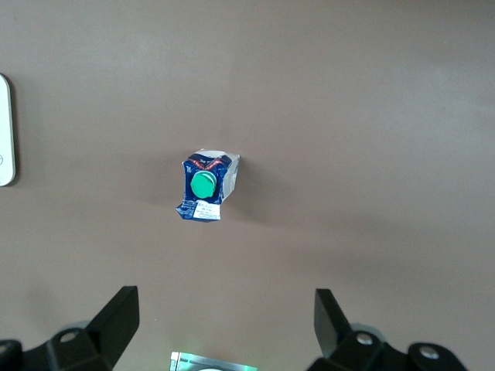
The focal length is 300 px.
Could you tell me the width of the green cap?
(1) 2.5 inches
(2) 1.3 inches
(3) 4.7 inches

2

